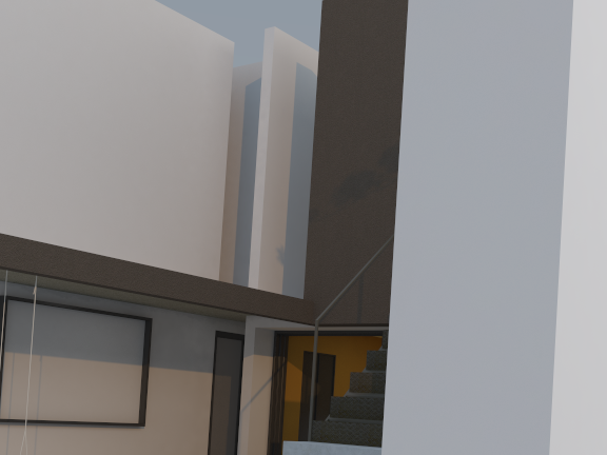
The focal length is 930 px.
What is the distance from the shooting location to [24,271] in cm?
774

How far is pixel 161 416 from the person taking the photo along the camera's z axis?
11.3m

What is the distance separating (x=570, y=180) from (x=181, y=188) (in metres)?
9.80

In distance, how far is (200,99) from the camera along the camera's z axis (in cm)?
1226

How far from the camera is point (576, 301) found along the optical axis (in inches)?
91.0

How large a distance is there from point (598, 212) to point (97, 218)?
29.2ft

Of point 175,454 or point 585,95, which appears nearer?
point 585,95

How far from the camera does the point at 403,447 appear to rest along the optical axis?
240cm

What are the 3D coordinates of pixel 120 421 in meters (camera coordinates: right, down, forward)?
(-2.12, 2.24, 10.75)

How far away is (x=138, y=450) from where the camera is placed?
35.8 ft

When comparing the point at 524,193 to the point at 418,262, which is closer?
the point at 524,193

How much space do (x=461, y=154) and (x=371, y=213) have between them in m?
7.85

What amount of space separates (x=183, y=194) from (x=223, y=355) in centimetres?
214

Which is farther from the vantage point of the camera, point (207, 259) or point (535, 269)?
point (207, 259)

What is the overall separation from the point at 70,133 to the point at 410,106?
8537 mm

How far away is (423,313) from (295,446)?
527 centimetres

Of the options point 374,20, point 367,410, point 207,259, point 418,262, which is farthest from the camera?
point 207,259

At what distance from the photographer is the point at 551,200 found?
7.48 feet

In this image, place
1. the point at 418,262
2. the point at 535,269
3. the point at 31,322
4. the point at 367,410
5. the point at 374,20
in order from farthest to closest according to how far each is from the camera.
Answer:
the point at 374,20 → the point at 31,322 → the point at 367,410 → the point at 418,262 → the point at 535,269

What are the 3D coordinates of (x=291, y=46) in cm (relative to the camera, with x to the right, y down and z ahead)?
(-13, -226, 1244)

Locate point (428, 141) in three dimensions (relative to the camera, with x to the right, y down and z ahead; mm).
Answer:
(336, -228, 2546)

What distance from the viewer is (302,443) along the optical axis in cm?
743

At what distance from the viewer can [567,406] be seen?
7.34 feet
